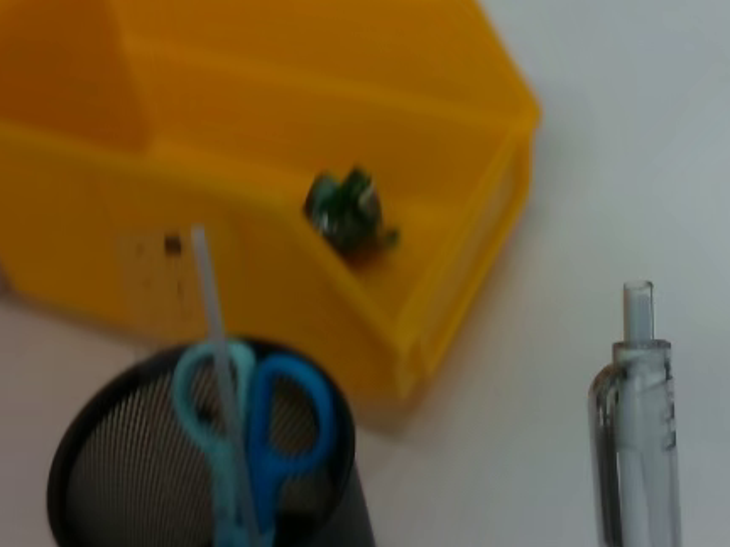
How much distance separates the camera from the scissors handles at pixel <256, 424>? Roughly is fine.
12 inches.
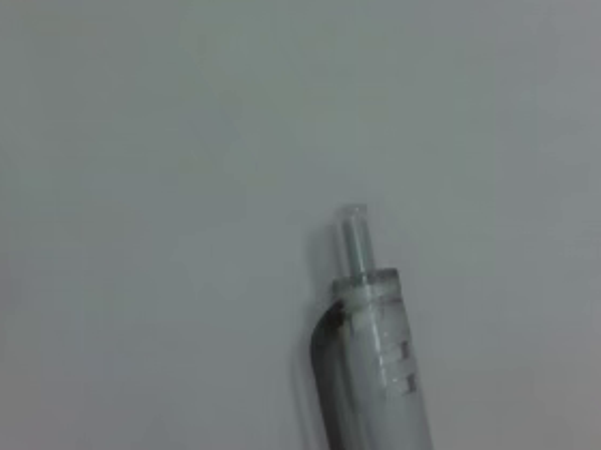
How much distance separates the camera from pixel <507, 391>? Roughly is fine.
9 inches.
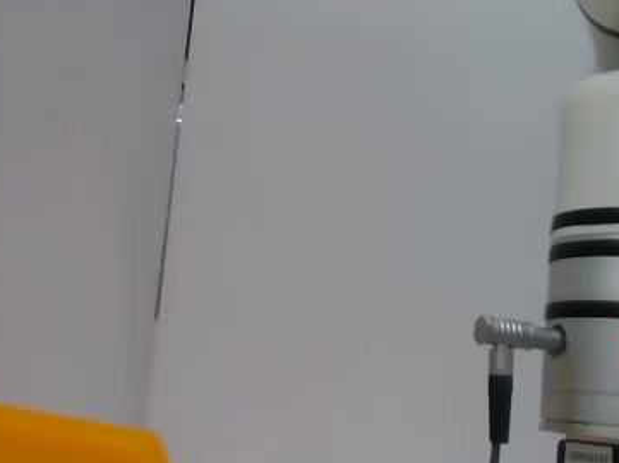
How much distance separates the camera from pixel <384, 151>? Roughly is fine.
32 inches.
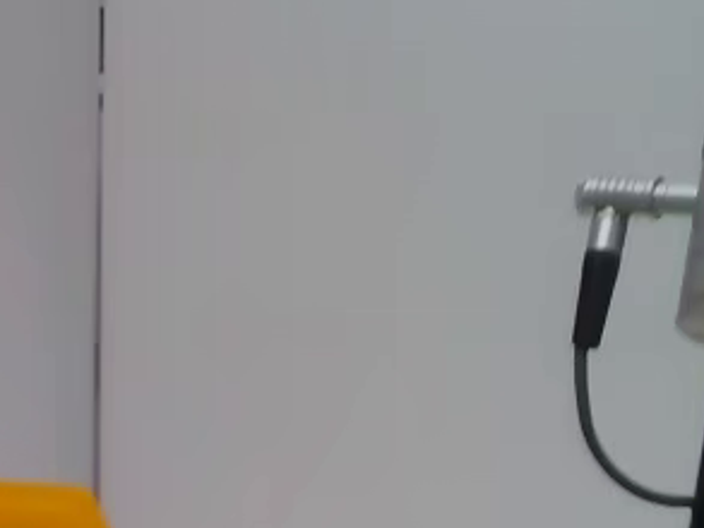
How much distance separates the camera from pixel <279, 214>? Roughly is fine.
34 inches.
